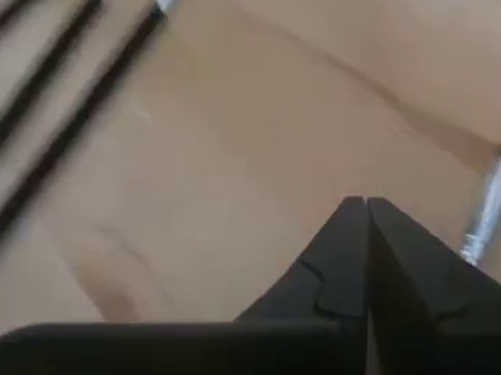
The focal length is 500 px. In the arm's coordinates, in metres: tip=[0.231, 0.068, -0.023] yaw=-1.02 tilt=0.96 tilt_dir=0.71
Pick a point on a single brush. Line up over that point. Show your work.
Single brush: pixel (491, 212)
Going straight down, the gripper lands at: (369, 221)
Offset right in the picture ≈ 0.026 m
Offset up in the picture ≈ -0.001 m
Picture right, in the arm's axes = (cos(yaw), sin(yaw)) = (cos(-1.02), sin(-1.02)) = (0.523, -0.852)
Picture up, in the arm's axes = (-sin(yaw), cos(yaw)) = (0.852, 0.523)
Move = offset right × picture right + offset up × picture up = 0.026 × (0.523, -0.852) + (-0.001) × (0.852, 0.523) = (0.013, -0.023) m
Target = tip + move = (0.231, 0.068) + (0.013, -0.023) = (0.244, 0.045) m
Length of the move = √(0.013² + (-0.023)²) = 0.026 m
Lined up before moving (within 0.02 m)? 0.026 ≥ 0.02, so no
